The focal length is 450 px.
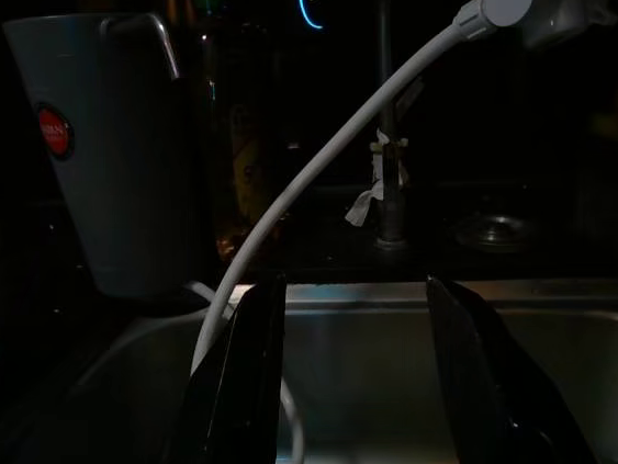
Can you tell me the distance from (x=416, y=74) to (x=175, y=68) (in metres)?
0.146

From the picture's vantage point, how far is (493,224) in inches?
17.43

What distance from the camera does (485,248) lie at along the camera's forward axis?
1.389 ft

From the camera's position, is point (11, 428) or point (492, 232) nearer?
point (11, 428)

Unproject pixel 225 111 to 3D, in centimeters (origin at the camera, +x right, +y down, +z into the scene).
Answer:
(-7.5, -10.9, 39.9)

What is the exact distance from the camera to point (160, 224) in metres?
0.397

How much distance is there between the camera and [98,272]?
0.415m

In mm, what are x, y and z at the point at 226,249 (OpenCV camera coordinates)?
(-83, 17, 451)

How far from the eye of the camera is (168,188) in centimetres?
39.2

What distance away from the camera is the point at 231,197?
428mm

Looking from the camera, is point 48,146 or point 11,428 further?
point 48,146

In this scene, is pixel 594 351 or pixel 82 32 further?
pixel 594 351

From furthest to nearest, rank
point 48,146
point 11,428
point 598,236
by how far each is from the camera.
point 598,236 → point 48,146 → point 11,428

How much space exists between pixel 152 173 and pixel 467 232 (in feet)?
0.995

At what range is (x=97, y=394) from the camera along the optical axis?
373mm

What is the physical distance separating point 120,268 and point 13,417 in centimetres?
13.5

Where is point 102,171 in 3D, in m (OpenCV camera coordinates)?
(-0.168, -0.049, 0.363)

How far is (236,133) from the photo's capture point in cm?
40.9

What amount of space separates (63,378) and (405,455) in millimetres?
323

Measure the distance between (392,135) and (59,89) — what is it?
0.274m

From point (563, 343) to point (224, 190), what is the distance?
336mm

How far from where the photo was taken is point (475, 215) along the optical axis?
0.459 m

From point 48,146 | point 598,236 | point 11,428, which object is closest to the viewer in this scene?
point 11,428
